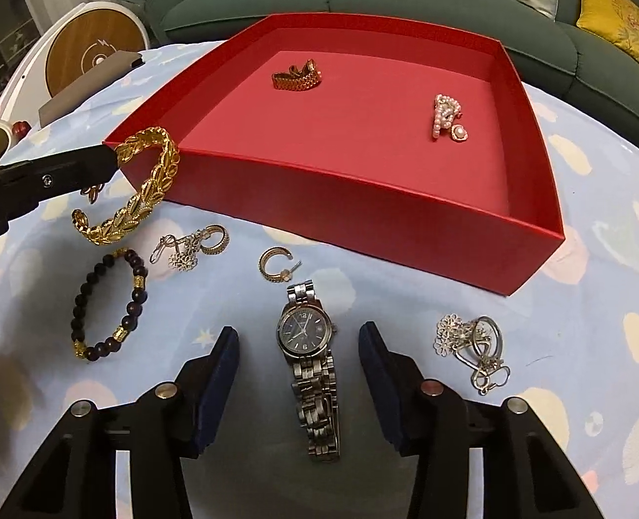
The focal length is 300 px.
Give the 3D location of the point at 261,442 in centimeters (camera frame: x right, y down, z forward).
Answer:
(-2.2, 7.4, 10.5)

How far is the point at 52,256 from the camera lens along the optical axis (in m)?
0.165

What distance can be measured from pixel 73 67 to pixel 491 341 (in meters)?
1.263

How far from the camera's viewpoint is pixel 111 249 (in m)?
0.162

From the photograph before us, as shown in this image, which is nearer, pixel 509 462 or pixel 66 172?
pixel 509 462

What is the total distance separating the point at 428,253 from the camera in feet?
0.407

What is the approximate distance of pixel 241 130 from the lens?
0.206m

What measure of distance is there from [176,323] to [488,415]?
0.447 ft

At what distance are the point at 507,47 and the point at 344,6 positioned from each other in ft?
1.468

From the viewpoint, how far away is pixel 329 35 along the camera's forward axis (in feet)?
0.835

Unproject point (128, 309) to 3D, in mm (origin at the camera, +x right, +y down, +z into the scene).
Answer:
(-98, 27, 134)

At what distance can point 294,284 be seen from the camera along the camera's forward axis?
0.458ft

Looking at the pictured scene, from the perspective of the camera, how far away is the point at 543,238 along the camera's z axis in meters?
0.087

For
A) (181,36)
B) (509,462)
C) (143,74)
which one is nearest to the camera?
(509,462)

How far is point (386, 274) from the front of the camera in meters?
0.139

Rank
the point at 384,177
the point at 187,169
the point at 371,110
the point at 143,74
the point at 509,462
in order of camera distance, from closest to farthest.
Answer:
the point at 509,462, the point at 187,169, the point at 384,177, the point at 371,110, the point at 143,74

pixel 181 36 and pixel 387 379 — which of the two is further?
pixel 181 36

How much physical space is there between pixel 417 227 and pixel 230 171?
0.082 m

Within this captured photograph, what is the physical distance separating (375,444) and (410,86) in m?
0.260

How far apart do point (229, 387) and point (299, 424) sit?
33 mm

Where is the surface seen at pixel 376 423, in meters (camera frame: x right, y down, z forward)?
(0.024, 0.065, 0.107)

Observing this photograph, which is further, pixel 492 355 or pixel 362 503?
pixel 492 355

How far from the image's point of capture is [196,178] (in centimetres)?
14.1
